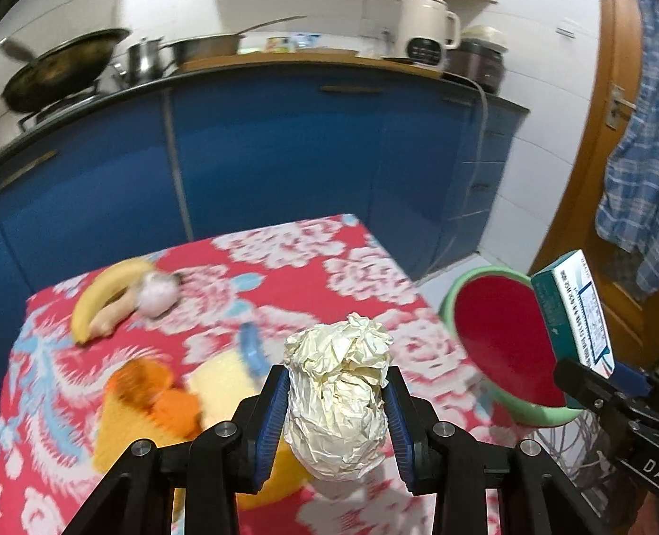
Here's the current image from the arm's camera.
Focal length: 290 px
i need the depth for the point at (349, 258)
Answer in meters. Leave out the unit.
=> 0.374
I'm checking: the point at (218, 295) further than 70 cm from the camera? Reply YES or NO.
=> NO
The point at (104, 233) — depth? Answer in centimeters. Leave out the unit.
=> 42.5
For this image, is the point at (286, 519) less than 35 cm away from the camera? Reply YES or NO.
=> YES
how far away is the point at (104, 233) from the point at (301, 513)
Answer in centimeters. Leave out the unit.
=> 54.3
